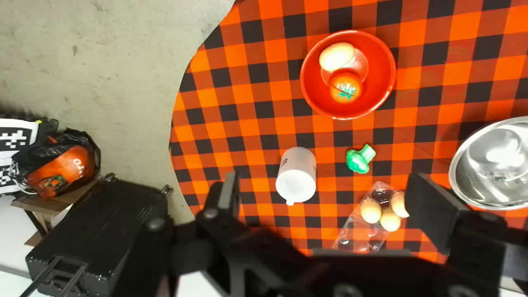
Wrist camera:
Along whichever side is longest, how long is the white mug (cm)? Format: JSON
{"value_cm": 13.0}

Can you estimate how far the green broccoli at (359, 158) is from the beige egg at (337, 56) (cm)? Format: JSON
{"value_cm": 22.9}

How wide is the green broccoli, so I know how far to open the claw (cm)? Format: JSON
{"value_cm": 5.3}

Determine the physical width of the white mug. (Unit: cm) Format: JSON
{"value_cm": 7.9}

